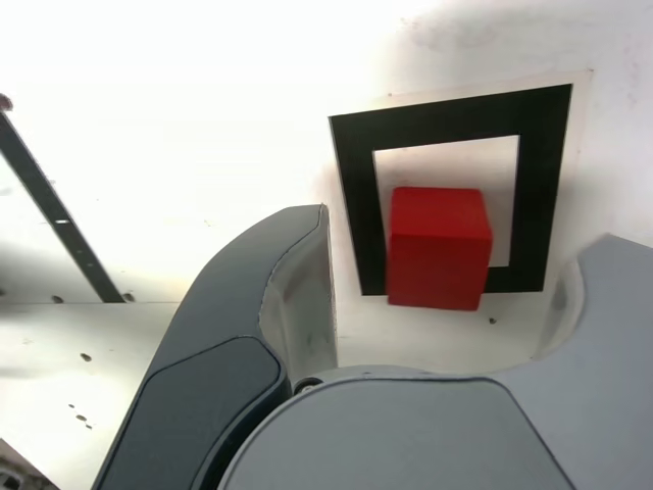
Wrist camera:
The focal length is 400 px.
Width-wise, the red cube at [441, 234] comes in at 1.6 inches.
Between the thin black strip at [14, 150] and the red cube at [441, 234], the one that comes first in depth is the red cube.
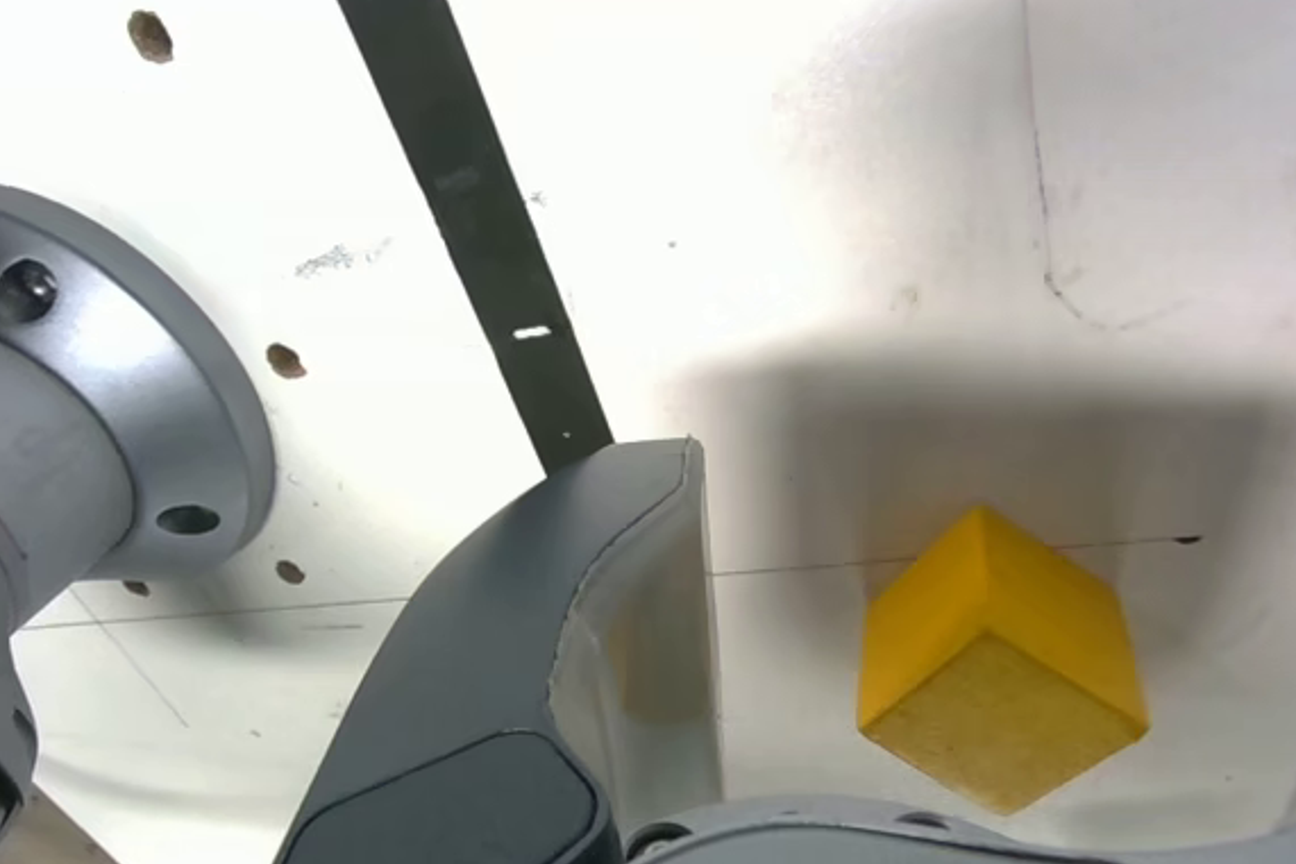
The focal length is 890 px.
Width-wise, the yellow cube at [999, 674] comes in at 2.2 inches.
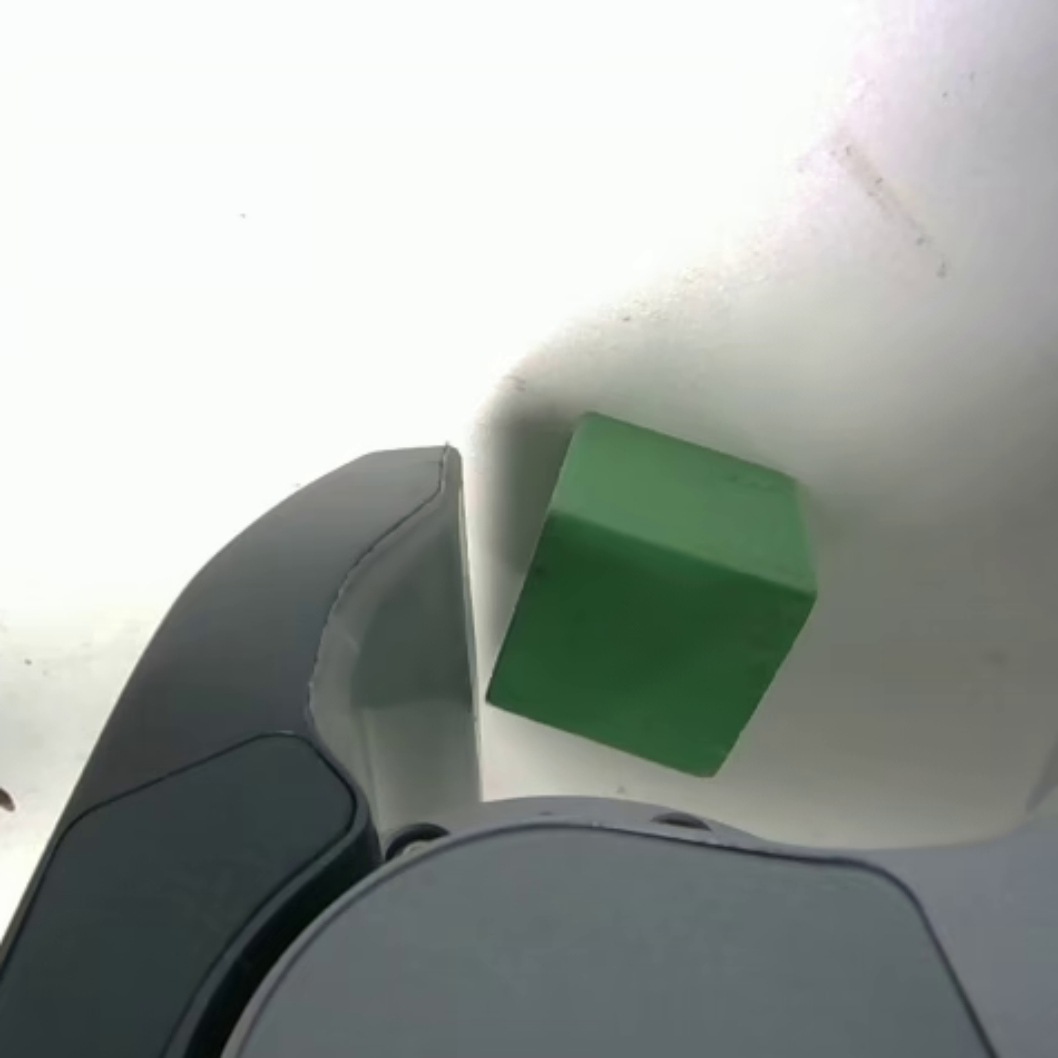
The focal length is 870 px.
Width-wise, the green cube at [667, 595] comes in at 1.5 inches.
